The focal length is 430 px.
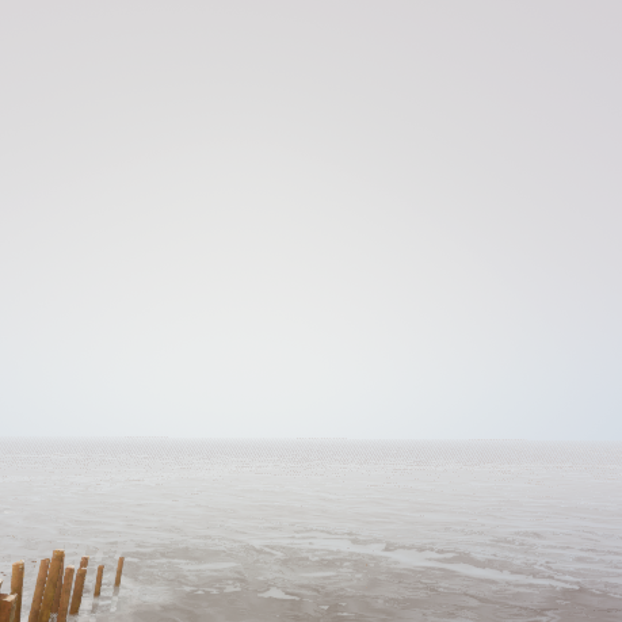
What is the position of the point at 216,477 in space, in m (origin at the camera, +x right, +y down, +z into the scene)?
(-14.31, 25.30, 63.19)

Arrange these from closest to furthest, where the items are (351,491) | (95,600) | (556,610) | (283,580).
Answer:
1. (95,600)
2. (556,610)
3. (283,580)
4. (351,491)

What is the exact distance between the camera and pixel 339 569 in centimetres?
1983

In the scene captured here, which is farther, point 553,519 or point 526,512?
point 526,512

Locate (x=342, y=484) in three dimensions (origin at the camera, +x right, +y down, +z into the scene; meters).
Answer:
(3.95, 23.03, 55.81)

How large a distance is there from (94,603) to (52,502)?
105 ft

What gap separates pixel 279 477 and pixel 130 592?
49.9m

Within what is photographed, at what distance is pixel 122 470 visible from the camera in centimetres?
7370

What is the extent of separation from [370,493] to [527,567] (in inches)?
1081

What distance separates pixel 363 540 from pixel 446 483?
3766cm

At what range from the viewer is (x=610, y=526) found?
30.8 meters

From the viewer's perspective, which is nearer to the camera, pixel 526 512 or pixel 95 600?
pixel 95 600

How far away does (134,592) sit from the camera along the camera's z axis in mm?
16436

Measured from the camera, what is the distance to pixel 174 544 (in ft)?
79.0

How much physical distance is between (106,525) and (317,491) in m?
25.3

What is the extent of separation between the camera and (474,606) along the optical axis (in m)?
15.8

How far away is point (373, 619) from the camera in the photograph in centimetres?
1439

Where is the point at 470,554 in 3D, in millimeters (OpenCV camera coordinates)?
(8458, 13126, 22778)

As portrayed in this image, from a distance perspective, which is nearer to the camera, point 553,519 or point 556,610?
point 556,610

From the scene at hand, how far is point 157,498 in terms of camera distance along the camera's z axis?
1653 inches

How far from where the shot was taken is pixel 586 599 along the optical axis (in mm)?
16636

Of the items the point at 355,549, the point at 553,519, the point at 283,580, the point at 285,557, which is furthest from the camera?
the point at 553,519

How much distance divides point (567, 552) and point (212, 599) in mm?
19500
